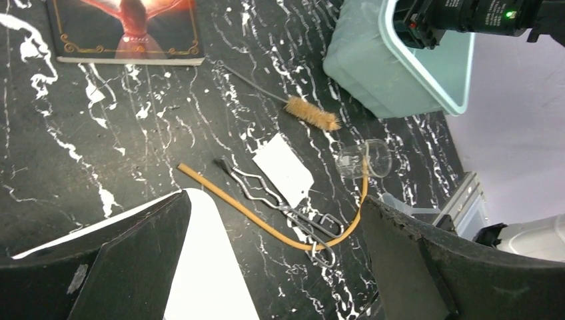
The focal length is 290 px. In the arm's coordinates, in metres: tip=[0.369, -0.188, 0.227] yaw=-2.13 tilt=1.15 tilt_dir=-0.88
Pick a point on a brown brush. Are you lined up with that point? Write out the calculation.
Brown brush: pixel (322, 119)
Where the gripper would land if lowered vertically: (166, 204)
Offset right in the image ≈ 0.214 m
Offset up in the image ≈ 0.130 m
Image right, in the arm's axes = (cos(yaw), sin(yaw)) = (cos(-2.13), sin(-2.13)) = (-0.531, -0.848)
Image up, in the arm's axes = (-sin(yaw), cos(yaw)) = (0.848, -0.531)
Move = offset right × image right + offset up × image up = 0.214 × (-0.531, -0.848) + 0.130 × (0.848, -0.531) = (-0.003, -0.251) m
New position = tip + move = (0.369, -0.188) + (-0.003, -0.251) = (0.366, -0.439) m
Length of the move = √((-0.003)² + (-0.251)²) = 0.251 m
Lined up (within 0.02 m)? 0.251 ≥ 0.02, so no
